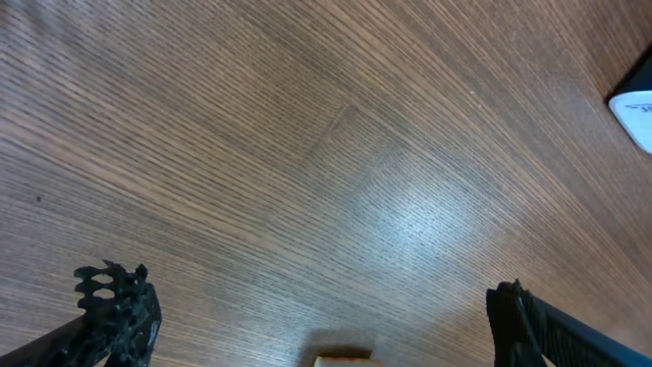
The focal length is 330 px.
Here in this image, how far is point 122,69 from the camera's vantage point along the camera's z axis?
0.453 feet

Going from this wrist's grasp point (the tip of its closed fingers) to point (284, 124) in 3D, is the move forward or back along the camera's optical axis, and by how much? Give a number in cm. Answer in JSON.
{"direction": "forward", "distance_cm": 7.1}

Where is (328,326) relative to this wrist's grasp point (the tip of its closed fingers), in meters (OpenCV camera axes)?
(0.002, 0.063, 0.130)

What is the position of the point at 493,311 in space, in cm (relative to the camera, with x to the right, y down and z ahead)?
(4.7, 3.6, 9.3)

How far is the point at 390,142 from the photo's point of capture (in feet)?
0.617

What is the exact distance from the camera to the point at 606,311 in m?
0.329

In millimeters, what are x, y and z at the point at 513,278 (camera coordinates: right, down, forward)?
(152, 76, 266)

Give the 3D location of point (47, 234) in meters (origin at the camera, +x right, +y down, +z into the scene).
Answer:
(-0.130, 0.024, 0.153)

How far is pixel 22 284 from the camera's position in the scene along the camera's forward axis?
15.7cm

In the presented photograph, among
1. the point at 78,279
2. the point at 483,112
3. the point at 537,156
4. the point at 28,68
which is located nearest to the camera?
the point at 28,68

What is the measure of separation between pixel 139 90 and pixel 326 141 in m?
0.090

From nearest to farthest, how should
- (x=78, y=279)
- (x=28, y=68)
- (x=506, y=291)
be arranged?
(x=506, y=291), (x=28, y=68), (x=78, y=279)

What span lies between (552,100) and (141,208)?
0.251 metres

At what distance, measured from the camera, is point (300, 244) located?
0.639 feet

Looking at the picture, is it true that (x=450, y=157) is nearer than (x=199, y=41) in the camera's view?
No

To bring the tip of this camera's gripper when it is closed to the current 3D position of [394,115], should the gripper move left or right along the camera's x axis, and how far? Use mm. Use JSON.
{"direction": "right", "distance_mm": 38}

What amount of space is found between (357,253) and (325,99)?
0.322 ft

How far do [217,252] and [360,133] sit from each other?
10.2 cm

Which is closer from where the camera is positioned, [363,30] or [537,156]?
[363,30]

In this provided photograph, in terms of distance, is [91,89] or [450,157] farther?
[450,157]

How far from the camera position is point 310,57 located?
0.520ft

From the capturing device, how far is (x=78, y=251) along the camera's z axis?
15.9 centimetres

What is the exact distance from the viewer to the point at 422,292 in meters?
0.240

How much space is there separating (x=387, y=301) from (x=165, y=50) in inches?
7.94

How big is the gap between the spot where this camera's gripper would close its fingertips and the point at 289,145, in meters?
0.095

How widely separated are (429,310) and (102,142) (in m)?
0.236

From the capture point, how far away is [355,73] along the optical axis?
168 mm
